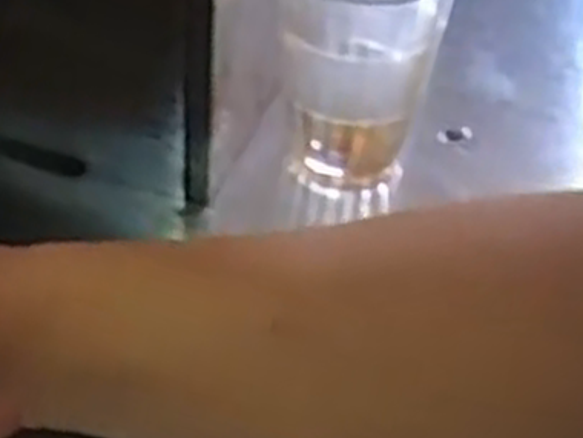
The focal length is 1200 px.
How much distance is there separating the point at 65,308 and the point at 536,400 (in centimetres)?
13.7

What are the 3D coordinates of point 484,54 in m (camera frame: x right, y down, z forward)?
(0.085, -0.074, 0.547)

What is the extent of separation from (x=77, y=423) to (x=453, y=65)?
0.253 metres

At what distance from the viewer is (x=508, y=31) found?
562 mm

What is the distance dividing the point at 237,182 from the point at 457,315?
16.2 cm

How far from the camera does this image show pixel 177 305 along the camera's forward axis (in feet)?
1.162

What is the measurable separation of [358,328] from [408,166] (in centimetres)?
17.1

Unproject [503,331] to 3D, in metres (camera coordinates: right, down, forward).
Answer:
(0.059, 0.031, 0.352)

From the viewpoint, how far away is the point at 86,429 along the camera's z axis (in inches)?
14.76

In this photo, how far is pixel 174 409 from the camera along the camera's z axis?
1.188 ft

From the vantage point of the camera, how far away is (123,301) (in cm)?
35.3

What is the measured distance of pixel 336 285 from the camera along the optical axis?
35.4 cm

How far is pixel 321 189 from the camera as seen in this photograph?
19.60 inches

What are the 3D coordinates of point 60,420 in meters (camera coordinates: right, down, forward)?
(-0.072, 0.062, 0.369)

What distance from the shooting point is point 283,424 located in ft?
1.193

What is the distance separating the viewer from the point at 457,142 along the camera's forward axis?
1.697ft

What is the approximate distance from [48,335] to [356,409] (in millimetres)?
93

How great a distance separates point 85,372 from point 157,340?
24 mm
